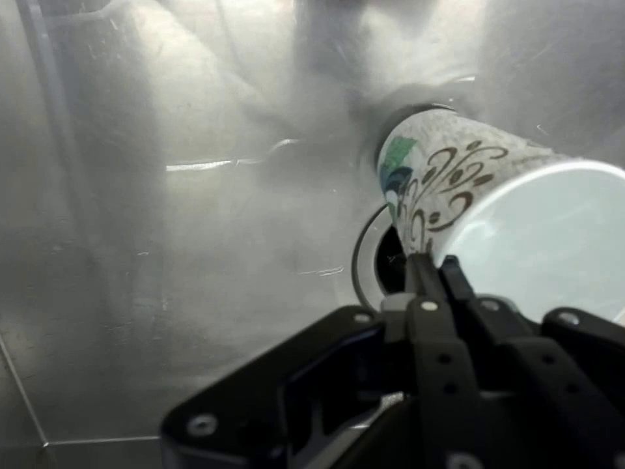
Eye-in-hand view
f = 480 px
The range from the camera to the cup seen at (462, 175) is 7 inches.
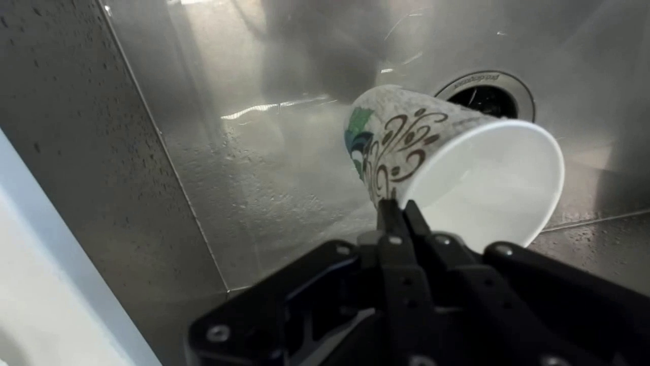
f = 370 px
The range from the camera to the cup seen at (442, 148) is 6 inches.
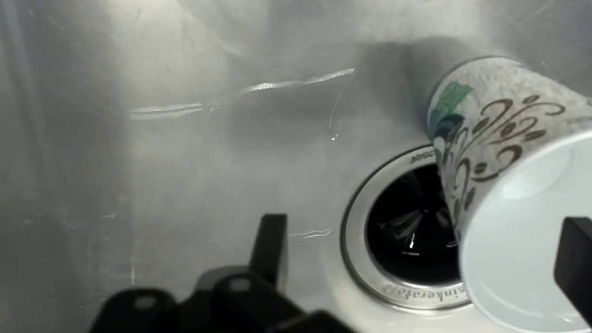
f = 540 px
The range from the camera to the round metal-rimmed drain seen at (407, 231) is 12 inches.
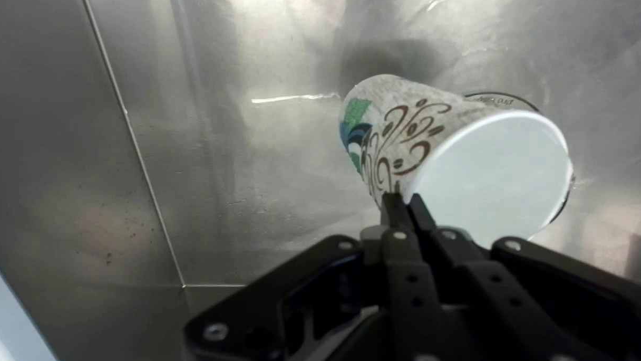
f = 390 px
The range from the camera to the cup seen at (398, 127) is 7 inches.
